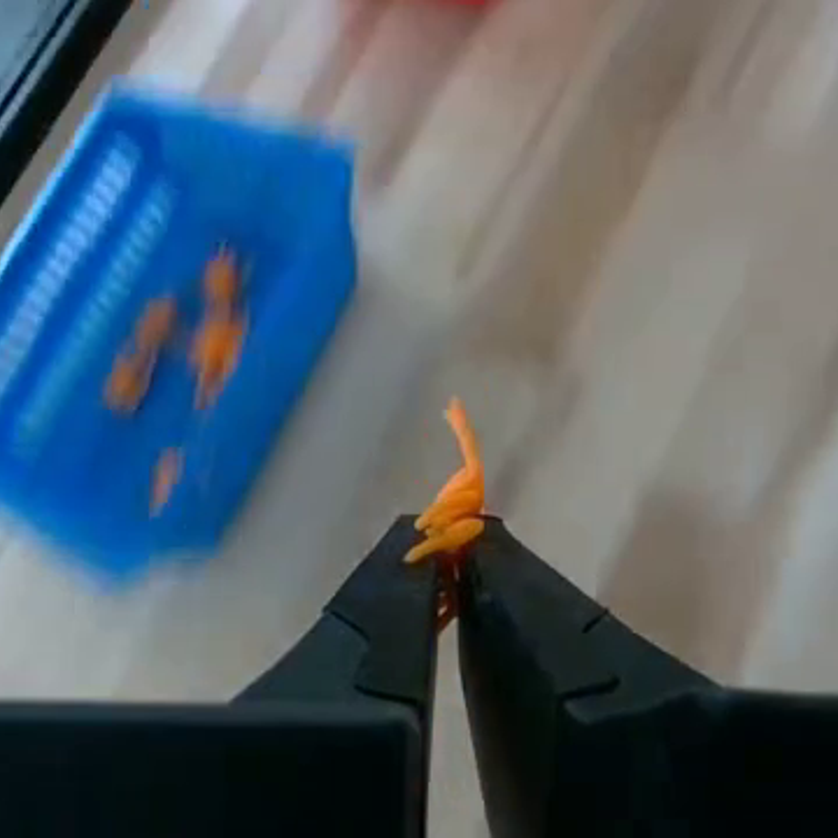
**Question:** Can the hand, opened 0.05 metres, get around the blue basket? Answer yes or no.
**Answer:** no

**Question:** How far away from the viewer does the blue basket sit? A rough figure will do.
**Answer:** around 0.31 metres

